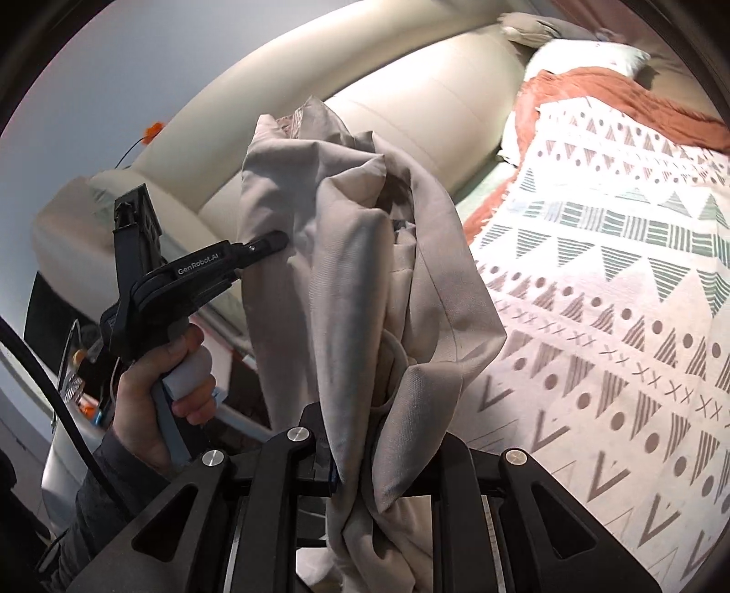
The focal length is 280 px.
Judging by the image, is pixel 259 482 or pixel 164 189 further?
pixel 164 189

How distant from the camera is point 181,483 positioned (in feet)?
0.180

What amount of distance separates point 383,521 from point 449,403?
0.046m

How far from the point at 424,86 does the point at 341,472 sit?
2.816ft

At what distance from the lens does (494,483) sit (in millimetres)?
66

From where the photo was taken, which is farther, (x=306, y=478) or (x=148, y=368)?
(x=148, y=368)

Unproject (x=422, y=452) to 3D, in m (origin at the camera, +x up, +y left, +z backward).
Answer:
(-0.038, -0.016, -0.072)

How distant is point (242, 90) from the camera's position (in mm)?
483

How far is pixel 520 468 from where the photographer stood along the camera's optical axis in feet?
0.211

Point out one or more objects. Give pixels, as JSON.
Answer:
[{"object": "patterned white blanket", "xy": [616, 319]}, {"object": "drawstring cord", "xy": [396, 361]}]

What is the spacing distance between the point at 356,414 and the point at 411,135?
0.714 meters

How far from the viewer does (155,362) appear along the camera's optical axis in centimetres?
15.1

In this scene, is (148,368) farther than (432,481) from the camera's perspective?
Yes

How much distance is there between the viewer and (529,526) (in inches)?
1.71

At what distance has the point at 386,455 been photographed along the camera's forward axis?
77mm

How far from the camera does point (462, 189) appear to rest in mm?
733

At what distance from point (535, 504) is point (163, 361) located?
0.663 ft

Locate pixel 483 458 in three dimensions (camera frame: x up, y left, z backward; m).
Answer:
(-0.045, -0.036, -0.076)
